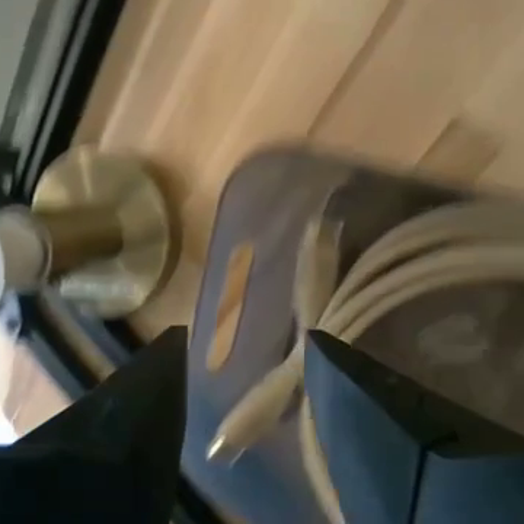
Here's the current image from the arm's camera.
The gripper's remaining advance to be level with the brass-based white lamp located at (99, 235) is 16.1 centimeters.
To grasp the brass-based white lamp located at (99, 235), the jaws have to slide left.
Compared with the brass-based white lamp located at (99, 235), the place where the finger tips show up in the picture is lower.
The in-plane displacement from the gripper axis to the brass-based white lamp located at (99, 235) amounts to 7.0 centimeters left and 2.0 centimeters down.
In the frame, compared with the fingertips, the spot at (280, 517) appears lower.
